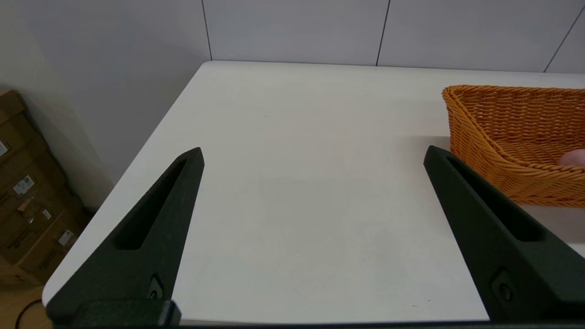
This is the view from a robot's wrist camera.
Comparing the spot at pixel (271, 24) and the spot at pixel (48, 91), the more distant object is the spot at pixel (48, 91).
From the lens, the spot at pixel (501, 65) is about 71.4 centimeters away.
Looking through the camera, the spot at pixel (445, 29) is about 65.9 centimeters away.
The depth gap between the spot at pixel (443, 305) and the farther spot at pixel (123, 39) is 39.7 centimeters.
